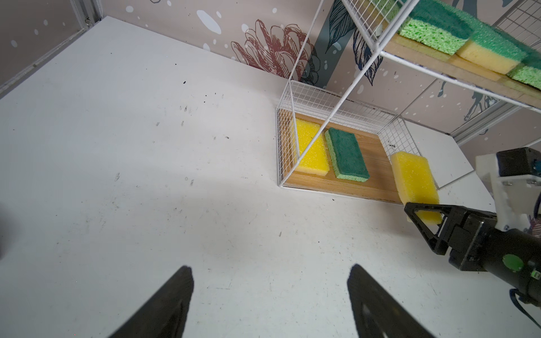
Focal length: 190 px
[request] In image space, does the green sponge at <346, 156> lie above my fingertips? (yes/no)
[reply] Yes.
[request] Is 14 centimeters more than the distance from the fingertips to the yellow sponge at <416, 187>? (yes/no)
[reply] No.
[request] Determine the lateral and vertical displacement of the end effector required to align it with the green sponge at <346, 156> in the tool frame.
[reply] Right by 16.7 centimeters and down by 7.7 centimeters.
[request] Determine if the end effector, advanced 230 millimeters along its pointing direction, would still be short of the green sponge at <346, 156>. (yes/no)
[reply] Yes.
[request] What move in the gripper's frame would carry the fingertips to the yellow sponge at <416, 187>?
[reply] Right by 25.2 centimeters, down by 8.9 centimeters and forward by 20.8 centimeters.
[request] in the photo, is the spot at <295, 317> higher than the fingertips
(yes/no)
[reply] No.
